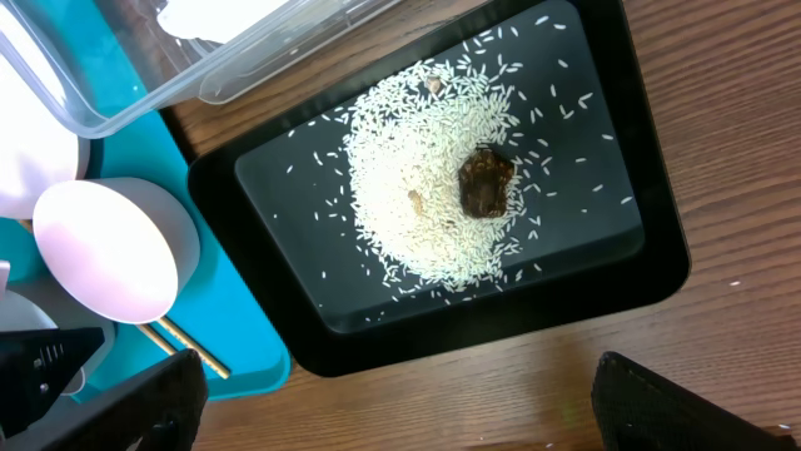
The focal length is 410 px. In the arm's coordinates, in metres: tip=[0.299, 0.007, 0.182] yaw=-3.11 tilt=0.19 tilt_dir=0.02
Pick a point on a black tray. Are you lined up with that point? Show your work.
Black tray: pixel (607, 252)
Where the gripper would land: (454, 161)
Gap right in the image ≈ 0.103 m
Gap up in the image ≈ -0.055 m
Image right, in the arm's axes = (cos(yaw), sin(yaw)) = (cos(-3.11), sin(-3.11)) = (-1.000, -0.032)
Image up, in the arm's axes = (-sin(yaw), cos(yaw)) = (0.032, -1.000)
Move = gap right · image right + gap up · image up = 0.103 · (-1.000, -0.032) + (-0.055) · (0.032, -1.000) = (-0.105, 0.052) m
Target = tip + move = (0.299, 0.007) + (-0.105, 0.052) = (0.194, 0.059) m
Length of the move = √((-0.105)² + 0.052²) = 0.117 m
Lined up (within 0.02 m)? 0.117 ≥ 0.02, so no
